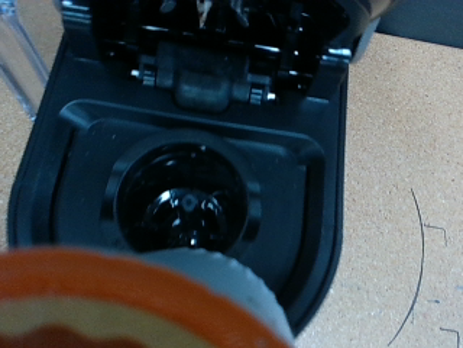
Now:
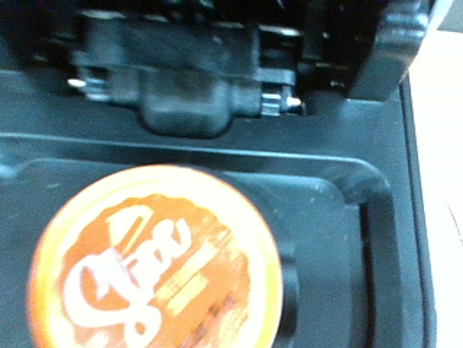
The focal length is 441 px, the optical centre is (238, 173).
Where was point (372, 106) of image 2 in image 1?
[321, 102]
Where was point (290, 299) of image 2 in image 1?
[254, 218]
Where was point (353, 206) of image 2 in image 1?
[302, 167]
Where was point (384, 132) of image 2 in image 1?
[326, 121]
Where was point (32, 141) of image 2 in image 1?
[104, 106]
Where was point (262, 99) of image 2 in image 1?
[251, 92]
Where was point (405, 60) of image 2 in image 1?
[340, 77]
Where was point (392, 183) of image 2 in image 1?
[327, 154]
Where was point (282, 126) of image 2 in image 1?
[262, 111]
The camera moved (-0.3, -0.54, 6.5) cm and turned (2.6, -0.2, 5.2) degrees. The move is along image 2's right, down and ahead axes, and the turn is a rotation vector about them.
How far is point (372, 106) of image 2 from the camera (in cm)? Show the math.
Match in image 1: (321, 102)
Lens distortion: small
Without the rotation = (321, 102) rotated by (-2.6, 0.2, -5.2) degrees = (316, 115)
Parallax in x = 316 − 372 = -56 px
Pixels from centre = 316 − 238 = 78 px
Depth = (focal length × move right − pixels from centre × move ahead) ÷ parallax = (441 × (-0.3) − 78 × 6.5) ÷ (-56) = (-132.3 − 507) ÷ (-56) = -639.3 ÷ (-56) = 11.4 cm
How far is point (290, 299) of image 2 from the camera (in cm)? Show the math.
Match in image 1: (254, 218)
Lens distortion: small
Without the rotation = (254, 218) rotated by (-2.6, 0.2, -5.2) degrees = (261, 237)
Parallax in y = 237 − 299 = -62 px
Pixels from centre = 237 − 173 = 64 px
Depth = (focal length × move down − pixels from centre × move ahead) ÷ parallax = (441 × (-0.54) − 64 × 6.5) ÷ (-62) = (-238.14 − 416) ÷ (-62) = -654.14 ÷ (-62) = 10.6 cm
